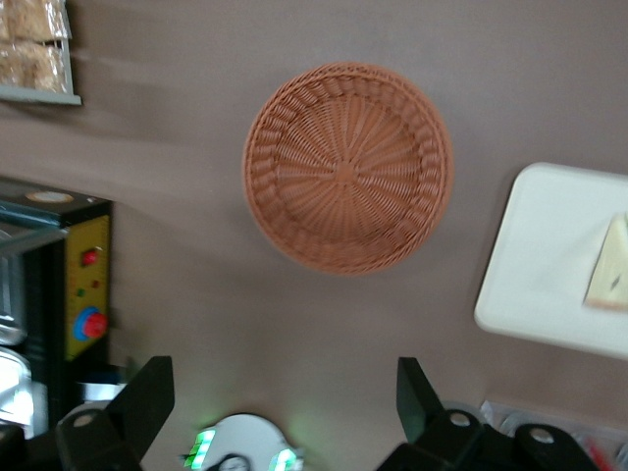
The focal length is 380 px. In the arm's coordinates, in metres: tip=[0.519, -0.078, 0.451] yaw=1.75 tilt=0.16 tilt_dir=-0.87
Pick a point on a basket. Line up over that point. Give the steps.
Basket: pixel (348, 168)
Going straight down, the gripper lands at: (346, 205)
Gap right in the picture ≈ 0.002 m
Gap up in the picture ≈ 0.057 m
Picture right, in the arm's axes = (cos(yaw), sin(yaw)) = (cos(1.75), sin(1.75)) = (-0.178, 0.984)
Picture up, in the arm's axes = (-sin(yaw), cos(yaw)) = (-0.984, -0.178)
Move = gap right · picture right + gap up · picture up = 0.002 · (-0.178, 0.984) + 0.057 · (-0.984, -0.178) = (-0.056, -0.008) m
New position = tip + move = (0.519, -0.078) + (-0.056, -0.008) = (0.463, -0.086) m
Length of the move = √((-0.056)² + (-0.008)²) = 0.057 m
Lined up before the move (within 0.02 m)? 0.057 ≥ 0.02, so no
